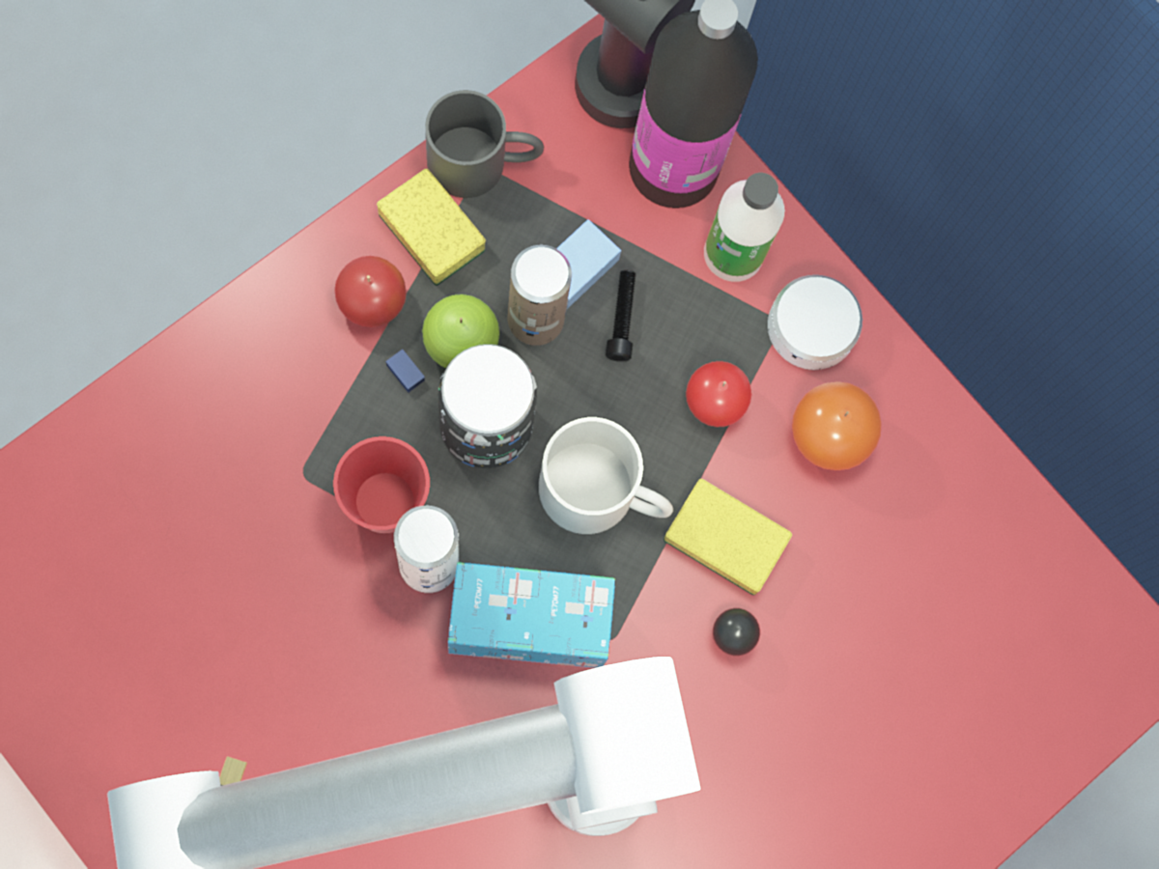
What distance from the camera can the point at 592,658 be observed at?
152.9 centimetres

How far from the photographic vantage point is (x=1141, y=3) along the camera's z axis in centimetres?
154.6

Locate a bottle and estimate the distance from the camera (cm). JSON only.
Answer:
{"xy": [744, 228], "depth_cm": 157.6}

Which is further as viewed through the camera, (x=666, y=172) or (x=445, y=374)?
(x=666, y=172)

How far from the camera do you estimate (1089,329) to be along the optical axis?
1976 mm

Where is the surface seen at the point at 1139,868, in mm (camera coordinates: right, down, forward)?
(718, 557, 2282)

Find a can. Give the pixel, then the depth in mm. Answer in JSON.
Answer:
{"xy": [427, 548], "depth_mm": 1474}

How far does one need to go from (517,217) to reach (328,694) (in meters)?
0.48

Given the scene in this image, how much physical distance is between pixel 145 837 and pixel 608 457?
2.122ft

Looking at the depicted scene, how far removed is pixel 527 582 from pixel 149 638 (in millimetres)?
342

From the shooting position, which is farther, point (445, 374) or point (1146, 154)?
point (1146, 154)

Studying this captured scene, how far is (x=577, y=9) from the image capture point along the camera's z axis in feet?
8.30

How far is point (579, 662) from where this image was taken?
61.71 inches

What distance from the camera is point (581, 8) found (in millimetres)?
2532

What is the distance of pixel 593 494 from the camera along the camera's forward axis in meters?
1.63

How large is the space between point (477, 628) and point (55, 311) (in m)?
1.09

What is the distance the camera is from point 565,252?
1659mm

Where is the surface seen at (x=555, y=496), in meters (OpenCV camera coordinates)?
(-0.021, 0.054, 1.542)
